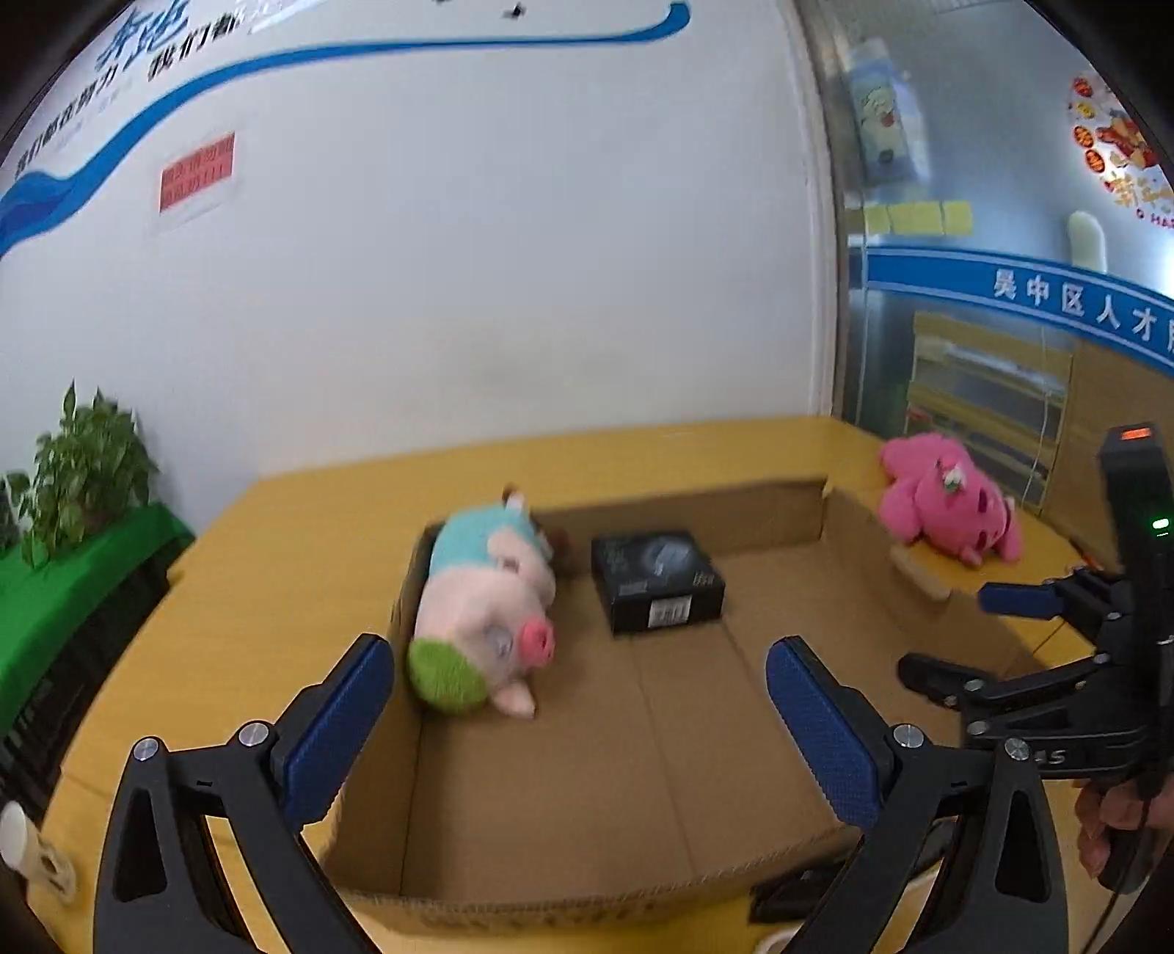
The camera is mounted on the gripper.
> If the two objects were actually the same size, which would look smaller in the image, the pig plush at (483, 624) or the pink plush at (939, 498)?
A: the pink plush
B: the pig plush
A: the pink plush
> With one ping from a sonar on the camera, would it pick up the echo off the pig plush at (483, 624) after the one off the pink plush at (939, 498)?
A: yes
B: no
B: no
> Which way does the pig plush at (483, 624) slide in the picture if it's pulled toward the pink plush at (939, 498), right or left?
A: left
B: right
B: right
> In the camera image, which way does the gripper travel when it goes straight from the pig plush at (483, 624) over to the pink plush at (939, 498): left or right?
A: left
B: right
B: right
